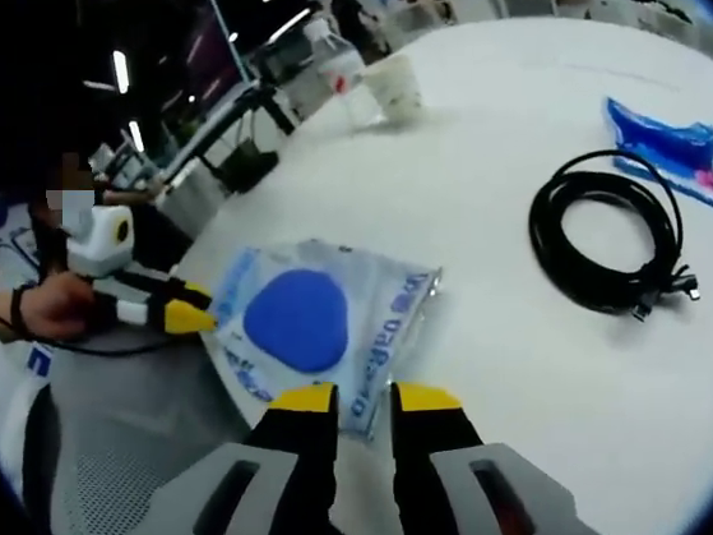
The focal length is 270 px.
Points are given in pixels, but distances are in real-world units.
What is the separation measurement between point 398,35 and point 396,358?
3.254 metres

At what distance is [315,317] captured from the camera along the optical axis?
0.184 meters

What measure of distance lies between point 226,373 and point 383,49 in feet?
12.234

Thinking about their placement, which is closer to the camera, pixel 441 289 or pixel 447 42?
pixel 441 289

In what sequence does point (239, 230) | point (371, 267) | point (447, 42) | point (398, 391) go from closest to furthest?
point (398, 391) → point (371, 267) → point (239, 230) → point (447, 42)

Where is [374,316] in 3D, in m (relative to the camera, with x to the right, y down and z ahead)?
(0.011, 0.029, 0.159)

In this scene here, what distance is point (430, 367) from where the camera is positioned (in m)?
0.133

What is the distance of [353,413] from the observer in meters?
0.130

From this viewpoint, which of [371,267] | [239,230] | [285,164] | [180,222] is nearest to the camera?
[371,267]

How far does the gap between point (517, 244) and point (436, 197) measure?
79 millimetres

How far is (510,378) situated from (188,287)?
29.7cm

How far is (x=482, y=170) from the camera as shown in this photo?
193mm

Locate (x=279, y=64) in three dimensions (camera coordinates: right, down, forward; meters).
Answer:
(-1.184, -3.152, 3.218)

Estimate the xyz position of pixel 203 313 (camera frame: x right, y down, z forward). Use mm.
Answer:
(-142, 43, 220)

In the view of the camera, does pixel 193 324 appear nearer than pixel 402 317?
No

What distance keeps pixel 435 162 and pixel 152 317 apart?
11.53 inches

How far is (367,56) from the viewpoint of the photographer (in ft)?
8.711

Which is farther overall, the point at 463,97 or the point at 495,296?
the point at 463,97

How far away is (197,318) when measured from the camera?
8.35 inches

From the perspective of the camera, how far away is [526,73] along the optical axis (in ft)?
0.824

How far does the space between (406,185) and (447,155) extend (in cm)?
5.1

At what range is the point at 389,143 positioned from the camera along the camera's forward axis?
28.9cm

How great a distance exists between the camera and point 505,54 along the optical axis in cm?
31.9
